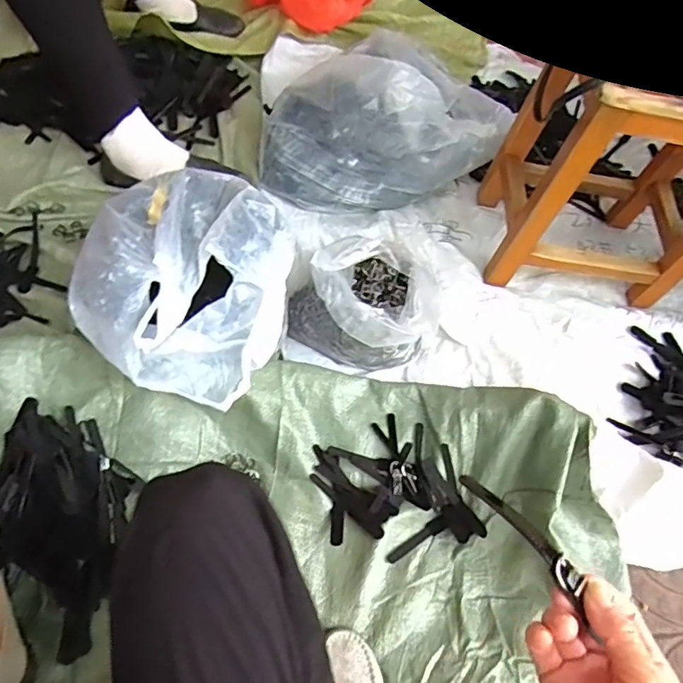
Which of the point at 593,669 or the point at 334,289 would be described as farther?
the point at 334,289

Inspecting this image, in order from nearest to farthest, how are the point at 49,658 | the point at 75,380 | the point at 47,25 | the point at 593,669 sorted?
1. the point at 593,669
2. the point at 49,658
3. the point at 75,380
4. the point at 47,25

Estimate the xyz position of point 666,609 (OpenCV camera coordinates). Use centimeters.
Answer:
(44.1, 36.4, 72.4)

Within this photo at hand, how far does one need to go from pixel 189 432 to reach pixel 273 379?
130 mm

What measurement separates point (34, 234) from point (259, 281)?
0.383 metres

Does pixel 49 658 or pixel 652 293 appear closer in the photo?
pixel 49 658

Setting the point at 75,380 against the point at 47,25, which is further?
the point at 47,25

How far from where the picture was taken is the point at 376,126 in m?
0.844

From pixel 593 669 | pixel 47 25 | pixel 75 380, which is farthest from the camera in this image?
pixel 47 25

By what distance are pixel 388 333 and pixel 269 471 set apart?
9.62 inches

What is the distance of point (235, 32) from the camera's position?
1.105m

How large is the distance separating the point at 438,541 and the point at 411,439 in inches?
5.40

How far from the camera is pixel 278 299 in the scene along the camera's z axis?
691mm

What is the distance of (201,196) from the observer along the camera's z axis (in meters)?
0.740

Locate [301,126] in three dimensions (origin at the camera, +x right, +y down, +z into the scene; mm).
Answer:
(-66, -353, 877)

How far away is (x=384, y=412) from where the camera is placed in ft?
2.476

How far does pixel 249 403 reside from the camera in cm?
71.2

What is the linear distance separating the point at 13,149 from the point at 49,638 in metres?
0.743

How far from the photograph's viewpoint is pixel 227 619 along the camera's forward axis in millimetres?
337

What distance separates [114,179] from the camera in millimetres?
867

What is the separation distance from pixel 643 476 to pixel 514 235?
39.5 cm

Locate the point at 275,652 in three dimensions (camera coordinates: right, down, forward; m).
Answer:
(-0.043, 0.203, 0.348)

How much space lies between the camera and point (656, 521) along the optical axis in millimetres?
713
